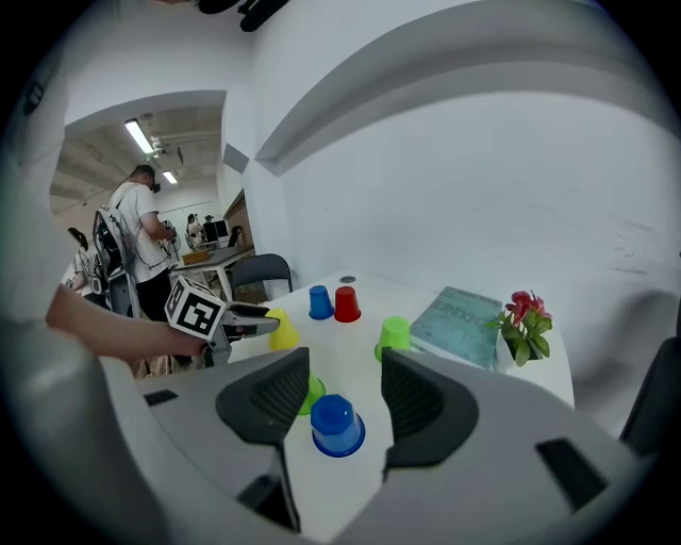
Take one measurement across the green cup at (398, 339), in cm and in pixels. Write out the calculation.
Physical size ≈ 5.0 cm
Edge pixels: (380, 339), (409, 339)
Apparent size = 409 - 380 = 29 px
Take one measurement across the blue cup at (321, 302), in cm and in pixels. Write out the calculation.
Physical size ≈ 9.0 cm
Edge pixels: (321, 285), (321, 318)
Apparent size = 318 - 285 = 33 px
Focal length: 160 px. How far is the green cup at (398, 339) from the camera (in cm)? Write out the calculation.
Distance from the camera = focal length · physical size / apparent size = 160 · 5.0 / 29 = 27.6 cm
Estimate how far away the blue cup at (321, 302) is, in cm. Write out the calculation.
Distance from the camera = focal length · physical size / apparent size = 160 · 9.0 / 33 = 43.6 cm
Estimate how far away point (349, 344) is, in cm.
33.5
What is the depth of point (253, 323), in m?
0.261
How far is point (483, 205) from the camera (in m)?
0.311
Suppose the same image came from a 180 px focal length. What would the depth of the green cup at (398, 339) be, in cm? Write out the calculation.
Distance from the camera = focal length · physical size / apparent size = 180 · 5.0 / 29 = 31.0 cm
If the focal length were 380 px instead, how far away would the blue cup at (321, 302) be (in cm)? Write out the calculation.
Distance from the camera = focal length · physical size / apparent size = 380 · 9.0 / 33 = 103.6 cm
